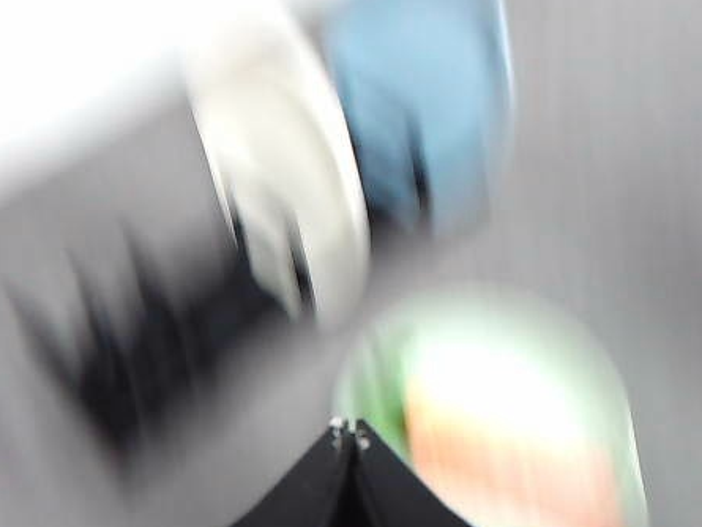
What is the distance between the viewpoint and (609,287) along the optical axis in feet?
1.910

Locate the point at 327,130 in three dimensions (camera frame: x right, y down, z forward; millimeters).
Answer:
(-16, -89, 484)

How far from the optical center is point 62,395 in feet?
1.925

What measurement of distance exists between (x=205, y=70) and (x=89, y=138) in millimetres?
278

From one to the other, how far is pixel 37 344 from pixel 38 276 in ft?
0.272

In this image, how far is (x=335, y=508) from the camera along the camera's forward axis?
0.102m

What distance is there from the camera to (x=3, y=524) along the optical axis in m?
0.517

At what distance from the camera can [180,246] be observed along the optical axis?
0.677 m

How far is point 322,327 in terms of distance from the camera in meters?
0.598

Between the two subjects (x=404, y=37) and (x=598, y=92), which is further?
(x=598, y=92)

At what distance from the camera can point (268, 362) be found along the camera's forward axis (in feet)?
1.911

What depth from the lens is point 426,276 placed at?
616mm

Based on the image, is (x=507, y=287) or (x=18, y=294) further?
(x=18, y=294)

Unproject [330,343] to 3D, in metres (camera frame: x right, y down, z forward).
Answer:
(-0.017, 0.066, 0.587)

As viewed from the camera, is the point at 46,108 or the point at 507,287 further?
the point at 46,108

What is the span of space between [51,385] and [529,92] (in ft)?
1.768

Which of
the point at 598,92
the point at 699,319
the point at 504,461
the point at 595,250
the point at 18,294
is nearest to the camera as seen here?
the point at 504,461

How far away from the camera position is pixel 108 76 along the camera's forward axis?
0.849 m

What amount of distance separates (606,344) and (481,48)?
25.6 centimetres

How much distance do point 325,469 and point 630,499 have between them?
42.6 cm

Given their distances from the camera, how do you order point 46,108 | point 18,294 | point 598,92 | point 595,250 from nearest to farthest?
point 595,250 < point 18,294 < point 598,92 < point 46,108

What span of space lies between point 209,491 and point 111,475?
80 mm

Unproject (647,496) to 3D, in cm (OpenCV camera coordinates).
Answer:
(19.6, 15.4, 46.9)
